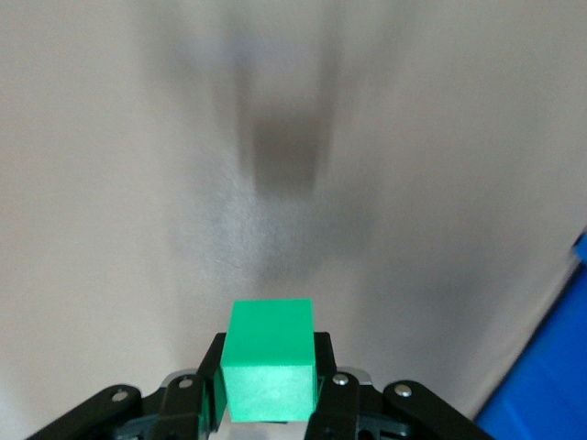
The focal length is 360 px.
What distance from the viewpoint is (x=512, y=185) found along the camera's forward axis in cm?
23.1

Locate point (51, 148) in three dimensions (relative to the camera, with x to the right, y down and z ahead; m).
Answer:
(-0.136, -0.041, 0.197)

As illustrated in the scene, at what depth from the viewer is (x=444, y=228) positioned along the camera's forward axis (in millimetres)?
245

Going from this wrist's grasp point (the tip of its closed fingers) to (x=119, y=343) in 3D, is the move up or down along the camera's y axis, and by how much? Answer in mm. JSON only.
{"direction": "down", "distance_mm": 38}

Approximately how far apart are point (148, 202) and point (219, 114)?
7.3cm

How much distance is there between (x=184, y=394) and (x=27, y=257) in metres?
0.192

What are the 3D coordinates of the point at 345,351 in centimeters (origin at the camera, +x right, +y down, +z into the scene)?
(4.3, 11.3, 30.8)

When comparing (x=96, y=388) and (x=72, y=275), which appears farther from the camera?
(x=96, y=388)

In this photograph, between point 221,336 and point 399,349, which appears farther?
point 399,349

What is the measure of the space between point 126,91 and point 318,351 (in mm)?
160

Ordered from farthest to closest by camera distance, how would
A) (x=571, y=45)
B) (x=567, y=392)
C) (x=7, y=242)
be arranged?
(x=567, y=392) → (x=7, y=242) → (x=571, y=45)

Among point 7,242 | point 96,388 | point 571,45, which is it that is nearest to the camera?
point 571,45

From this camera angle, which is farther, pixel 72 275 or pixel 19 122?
pixel 72 275

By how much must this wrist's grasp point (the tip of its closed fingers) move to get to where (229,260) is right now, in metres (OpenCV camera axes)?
(-0.035, -0.032, 0.083)

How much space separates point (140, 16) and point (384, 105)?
5.15 inches

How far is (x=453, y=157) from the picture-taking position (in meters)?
0.217

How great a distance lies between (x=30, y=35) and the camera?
0.550 ft

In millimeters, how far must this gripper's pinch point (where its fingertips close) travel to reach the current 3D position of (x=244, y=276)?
97

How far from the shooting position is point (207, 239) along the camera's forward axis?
236 mm

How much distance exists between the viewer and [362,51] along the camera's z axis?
18.2cm

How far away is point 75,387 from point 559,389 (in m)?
0.408

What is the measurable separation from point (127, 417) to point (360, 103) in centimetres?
17.6

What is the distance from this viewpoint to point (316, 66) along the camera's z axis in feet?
0.603

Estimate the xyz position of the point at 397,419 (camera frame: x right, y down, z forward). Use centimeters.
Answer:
(2.9, 5.7, 10.2)

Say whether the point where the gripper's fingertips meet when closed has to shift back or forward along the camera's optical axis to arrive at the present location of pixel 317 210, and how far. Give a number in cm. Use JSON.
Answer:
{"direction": "forward", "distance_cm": 6.6}

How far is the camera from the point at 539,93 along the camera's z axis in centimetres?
20.0

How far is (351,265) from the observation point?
257 mm
